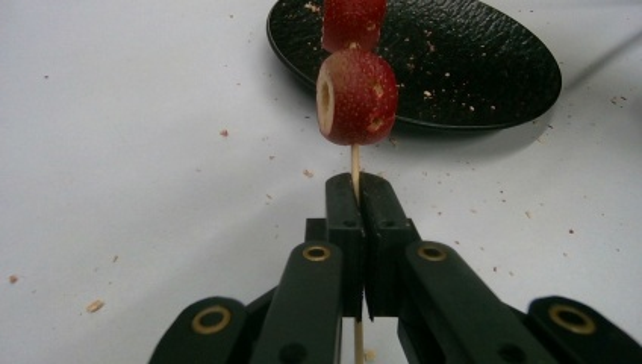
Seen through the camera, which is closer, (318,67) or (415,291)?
(415,291)

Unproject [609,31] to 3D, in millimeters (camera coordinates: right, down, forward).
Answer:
(294, -154, 334)

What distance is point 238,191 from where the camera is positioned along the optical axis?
0.161m

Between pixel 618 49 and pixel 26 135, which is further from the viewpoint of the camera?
pixel 618 49

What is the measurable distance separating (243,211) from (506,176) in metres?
0.146

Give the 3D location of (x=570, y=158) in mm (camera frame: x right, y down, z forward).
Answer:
(154, -15, 202)

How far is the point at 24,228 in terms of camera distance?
0.138m

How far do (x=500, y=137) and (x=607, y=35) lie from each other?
239 mm

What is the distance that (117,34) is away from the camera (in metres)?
0.241

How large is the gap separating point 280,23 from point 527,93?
0.566 ft

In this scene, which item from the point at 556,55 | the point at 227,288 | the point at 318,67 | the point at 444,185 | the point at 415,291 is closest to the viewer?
the point at 415,291

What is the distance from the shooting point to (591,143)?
0.702 feet

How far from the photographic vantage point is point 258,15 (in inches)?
11.00

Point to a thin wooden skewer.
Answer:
(356,158)

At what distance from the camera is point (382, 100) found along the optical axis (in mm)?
81

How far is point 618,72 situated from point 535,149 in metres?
0.162

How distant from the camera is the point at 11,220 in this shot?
0.459 feet

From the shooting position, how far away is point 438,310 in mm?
55
